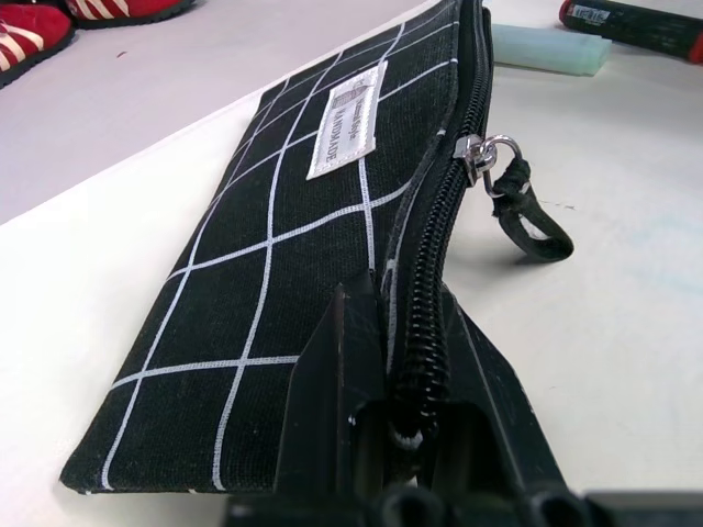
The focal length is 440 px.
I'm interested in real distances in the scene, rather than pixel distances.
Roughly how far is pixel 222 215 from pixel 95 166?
5.60 inches

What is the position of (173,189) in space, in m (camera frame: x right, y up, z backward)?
(-0.093, 0.038, -0.223)

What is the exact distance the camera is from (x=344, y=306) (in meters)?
0.074

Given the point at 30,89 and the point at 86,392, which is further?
the point at 30,89

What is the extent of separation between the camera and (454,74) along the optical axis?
0.428 feet

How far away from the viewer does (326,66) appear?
225mm

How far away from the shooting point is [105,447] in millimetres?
122

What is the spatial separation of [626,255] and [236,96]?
0.258m

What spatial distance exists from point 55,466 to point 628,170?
230mm

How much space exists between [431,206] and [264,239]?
0.239ft

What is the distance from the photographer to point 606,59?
0.827 ft

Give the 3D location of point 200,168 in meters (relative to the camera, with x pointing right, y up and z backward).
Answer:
(-0.082, 0.051, -0.235)

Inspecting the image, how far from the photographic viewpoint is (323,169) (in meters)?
0.147

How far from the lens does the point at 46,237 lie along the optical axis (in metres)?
0.211

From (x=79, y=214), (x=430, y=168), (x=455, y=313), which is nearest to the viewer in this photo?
(x=455, y=313)

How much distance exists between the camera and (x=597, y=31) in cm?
26.8

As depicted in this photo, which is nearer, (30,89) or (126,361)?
(126,361)

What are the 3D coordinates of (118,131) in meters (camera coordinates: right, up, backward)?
(-0.158, 0.089, -0.290)

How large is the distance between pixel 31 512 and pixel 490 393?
13.0 cm

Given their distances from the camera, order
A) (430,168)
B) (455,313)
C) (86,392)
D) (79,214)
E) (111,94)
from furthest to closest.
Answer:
1. (111,94)
2. (79,214)
3. (86,392)
4. (430,168)
5. (455,313)

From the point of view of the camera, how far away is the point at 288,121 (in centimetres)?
20.1

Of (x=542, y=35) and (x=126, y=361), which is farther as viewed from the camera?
(x=542, y=35)

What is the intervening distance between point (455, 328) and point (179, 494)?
0.089 m
